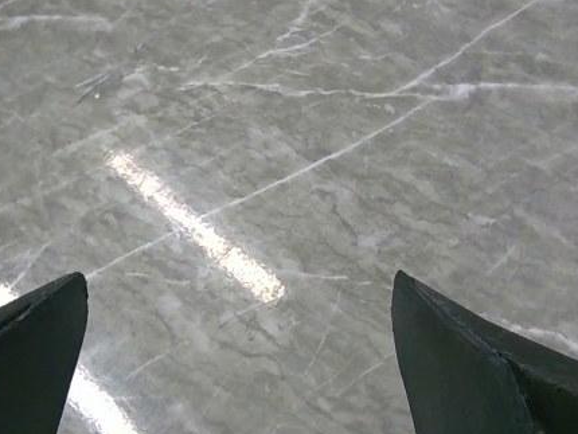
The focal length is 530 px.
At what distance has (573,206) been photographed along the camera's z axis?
1.187ft

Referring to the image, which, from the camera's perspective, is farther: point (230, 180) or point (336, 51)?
point (336, 51)

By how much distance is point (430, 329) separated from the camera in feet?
0.384

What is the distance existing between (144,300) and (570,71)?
35.0cm

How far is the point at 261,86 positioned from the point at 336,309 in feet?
0.600

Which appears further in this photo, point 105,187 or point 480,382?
point 105,187

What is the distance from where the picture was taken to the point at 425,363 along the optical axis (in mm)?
120

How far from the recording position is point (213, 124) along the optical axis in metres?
0.402

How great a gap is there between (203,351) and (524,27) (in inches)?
13.47

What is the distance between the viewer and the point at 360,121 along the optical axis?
39.5 centimetres

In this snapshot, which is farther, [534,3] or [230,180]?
[534,3]

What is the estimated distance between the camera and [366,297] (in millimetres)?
346

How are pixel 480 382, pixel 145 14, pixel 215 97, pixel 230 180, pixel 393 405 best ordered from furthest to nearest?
pixel 145 14, pixel 215 97, pixel 230 180, pixel 393 405, pixel 480 382

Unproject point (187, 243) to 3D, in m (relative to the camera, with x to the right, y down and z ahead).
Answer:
(-0.071, 0.019, 0.366)

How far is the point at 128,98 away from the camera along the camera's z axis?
41.5 centimetres

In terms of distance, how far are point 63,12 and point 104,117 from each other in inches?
4.87

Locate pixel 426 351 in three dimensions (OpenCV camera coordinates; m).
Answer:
(0.031, 0.030, 0.119)

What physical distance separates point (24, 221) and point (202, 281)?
14.6 centimetres

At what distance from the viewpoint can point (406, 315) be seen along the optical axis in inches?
5.34

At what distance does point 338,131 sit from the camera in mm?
393

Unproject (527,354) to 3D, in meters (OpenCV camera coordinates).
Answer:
(0.040, 0.023, 0.092)

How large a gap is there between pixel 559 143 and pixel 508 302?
0.407 ft

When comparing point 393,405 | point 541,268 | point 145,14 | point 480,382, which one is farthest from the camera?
point 145,14
